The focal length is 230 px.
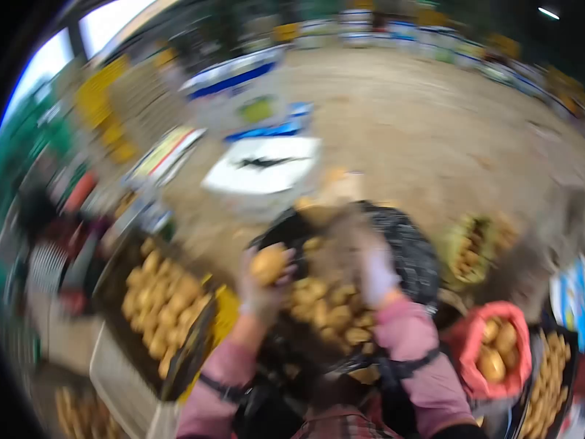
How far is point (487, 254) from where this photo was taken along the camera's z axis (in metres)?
0.62

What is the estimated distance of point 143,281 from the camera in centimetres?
79.1

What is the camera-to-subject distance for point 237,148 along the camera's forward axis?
107.8 cm

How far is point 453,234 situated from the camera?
71.4cm

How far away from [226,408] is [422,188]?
137.6 cm

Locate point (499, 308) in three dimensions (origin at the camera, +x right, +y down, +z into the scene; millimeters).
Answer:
(551, 234, 372)

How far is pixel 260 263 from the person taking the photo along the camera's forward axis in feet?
1.29

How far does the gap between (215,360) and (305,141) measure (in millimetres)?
919

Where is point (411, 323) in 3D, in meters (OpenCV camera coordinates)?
(0.177, 0.157, 0.278)

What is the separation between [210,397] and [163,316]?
522 mm

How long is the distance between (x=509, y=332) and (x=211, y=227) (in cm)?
150.1

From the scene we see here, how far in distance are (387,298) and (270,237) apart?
31.92 inches

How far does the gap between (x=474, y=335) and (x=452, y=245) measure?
0.44 m

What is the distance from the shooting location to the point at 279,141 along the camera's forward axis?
102.1 centimetres

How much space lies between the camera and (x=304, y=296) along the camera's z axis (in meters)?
0.85

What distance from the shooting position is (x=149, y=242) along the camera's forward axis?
811 millimetres

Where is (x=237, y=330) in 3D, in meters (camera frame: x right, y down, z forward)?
(-0.098, 0.181, 0.336)

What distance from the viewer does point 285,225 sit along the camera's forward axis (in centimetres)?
107.0
